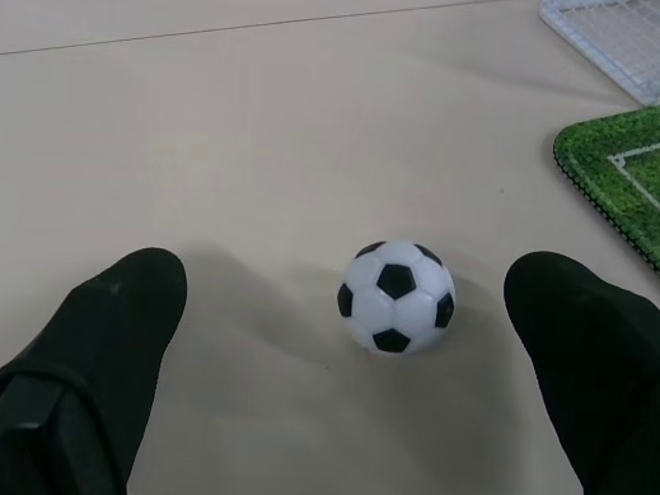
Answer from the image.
The camera sees the small white black-patched soccer ball near x=397, y=298 at a depth of 10 cm.
The surface at x=468, y=339 appears at a camera distance of 10 cm.
The direct distance between the small white black-patched soccer ball near x=397, y=298 and the surface at x=239, y=202 works out to 5 cm.
